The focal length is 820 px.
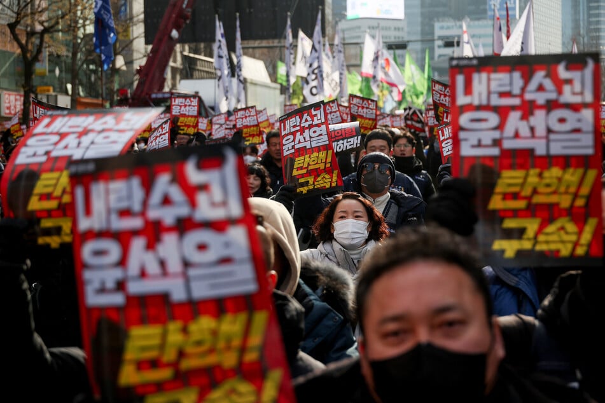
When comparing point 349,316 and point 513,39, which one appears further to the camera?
point 513,39

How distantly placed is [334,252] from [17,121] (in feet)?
36.9

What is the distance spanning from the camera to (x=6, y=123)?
75.6 feet

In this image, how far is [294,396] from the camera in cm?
189

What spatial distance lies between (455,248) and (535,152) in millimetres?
495

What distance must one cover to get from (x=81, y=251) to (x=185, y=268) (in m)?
0.25

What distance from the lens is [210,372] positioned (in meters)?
1.83

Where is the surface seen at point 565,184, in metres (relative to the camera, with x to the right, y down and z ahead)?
(0.70, -0.05, 2.19)

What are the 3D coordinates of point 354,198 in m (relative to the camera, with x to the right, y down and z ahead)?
(0.33, -0.02, 5.16)

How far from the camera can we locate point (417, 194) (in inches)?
281

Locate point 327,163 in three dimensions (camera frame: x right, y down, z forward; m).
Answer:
(0.18, -0.28, 5.88)

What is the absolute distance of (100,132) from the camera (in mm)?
2445

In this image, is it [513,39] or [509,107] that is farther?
[513,39]

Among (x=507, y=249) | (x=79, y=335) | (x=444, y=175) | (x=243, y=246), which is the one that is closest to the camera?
(x=243, y=246)

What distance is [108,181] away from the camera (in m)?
1.86

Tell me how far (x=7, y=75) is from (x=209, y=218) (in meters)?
32.1

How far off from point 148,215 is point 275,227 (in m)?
1.16

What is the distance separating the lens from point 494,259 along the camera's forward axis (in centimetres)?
221

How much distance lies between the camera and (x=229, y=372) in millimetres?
1828

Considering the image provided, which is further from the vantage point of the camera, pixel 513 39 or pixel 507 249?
pixel 513 39

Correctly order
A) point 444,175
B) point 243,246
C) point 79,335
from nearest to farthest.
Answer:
1. point 243,246
2. point 79,335
3. point 444,175

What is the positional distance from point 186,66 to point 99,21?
31.8 meters

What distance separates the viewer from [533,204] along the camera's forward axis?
7.25 feet
